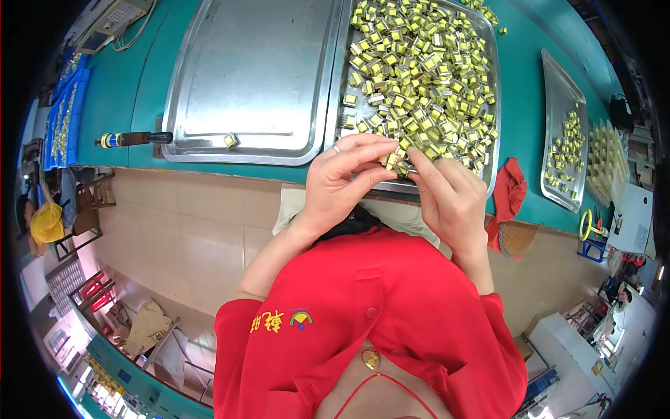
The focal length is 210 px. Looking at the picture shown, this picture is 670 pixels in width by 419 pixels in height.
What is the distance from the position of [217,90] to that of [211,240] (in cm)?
106.9

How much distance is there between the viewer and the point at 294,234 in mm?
258

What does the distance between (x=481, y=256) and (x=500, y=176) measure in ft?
0.603

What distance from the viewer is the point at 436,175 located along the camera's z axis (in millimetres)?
196

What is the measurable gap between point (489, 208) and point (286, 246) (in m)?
0.363

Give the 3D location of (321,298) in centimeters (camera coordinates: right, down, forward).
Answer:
(-2.1, 8.4, 19.7)

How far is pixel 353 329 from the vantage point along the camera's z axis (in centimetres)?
17.5

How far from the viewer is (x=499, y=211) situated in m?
0.329

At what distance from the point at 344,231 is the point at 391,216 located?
0.489 feet

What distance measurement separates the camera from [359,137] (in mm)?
216

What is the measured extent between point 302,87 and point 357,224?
0.247m

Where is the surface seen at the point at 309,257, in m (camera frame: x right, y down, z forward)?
(-0.038, 0.052, 0.245)

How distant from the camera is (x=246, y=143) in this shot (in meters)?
0.299

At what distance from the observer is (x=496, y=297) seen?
27.2 centimetres

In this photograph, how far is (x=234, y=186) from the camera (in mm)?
989

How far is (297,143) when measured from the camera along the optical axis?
296 mm

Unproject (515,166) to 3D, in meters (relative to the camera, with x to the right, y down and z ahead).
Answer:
(0.332, -0.087, 0.302)
